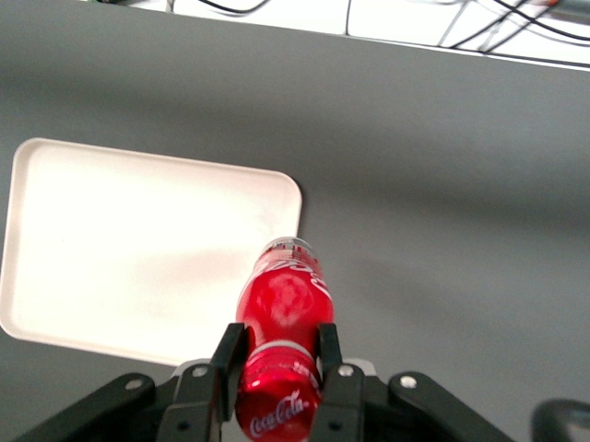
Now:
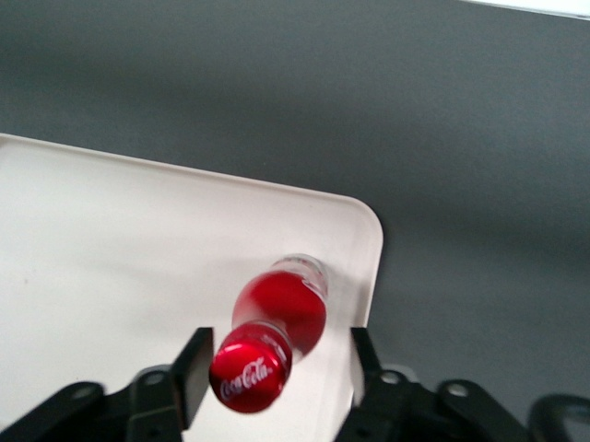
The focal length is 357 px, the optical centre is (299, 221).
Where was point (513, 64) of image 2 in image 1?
[387, 77]
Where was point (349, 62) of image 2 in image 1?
[277, 79]
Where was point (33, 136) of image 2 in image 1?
[61, 139]
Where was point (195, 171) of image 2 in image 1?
[176, 159]
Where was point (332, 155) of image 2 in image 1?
[268, 144]
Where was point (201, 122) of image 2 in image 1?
[178, 125]
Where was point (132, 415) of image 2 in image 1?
on the gripper
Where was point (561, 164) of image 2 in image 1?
[420, 144]
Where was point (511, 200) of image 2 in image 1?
[388, 169]
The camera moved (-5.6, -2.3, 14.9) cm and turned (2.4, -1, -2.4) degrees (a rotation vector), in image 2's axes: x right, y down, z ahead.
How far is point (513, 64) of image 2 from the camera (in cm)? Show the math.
In image 1: (387, 77)
Lens distortion: small
Corrected for the turn = (387, 77) rotated by (-2.4, 1, 2.4) degrees = (398, 97)
Parallax in x = 398 − 513 = -115 px
Pixels from centre = 398 − 299 = 99 px
Depth = (focal length × move right − pixels from centre × move ahead) / parallax = (357 × (-5.6) − 99 × 14.9) / (-115) = (-1999.2 − 1475.1) / (-115) = -3474.3 / (-115) = 30.2 cm
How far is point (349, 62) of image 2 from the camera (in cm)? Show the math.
In image 1: (277, 79)
Lens distortion: small
Corrected for the turn = (277, 79) rotated by (-2.4, 1, 2.4) degrees = (289, 95)
Parallax in x = 289 − 349 = -60 px
Pixels from centre = 289 − 299 = -10 px
Depth = (focal length × move right − pixels from centre × move ahead) / parallax = (357 × (-5.6) − (-10) × 14.9) / (-60) = (-1999.2 − (-149)) / (-60) = -1850.2 / (-60) = 30.8 cm
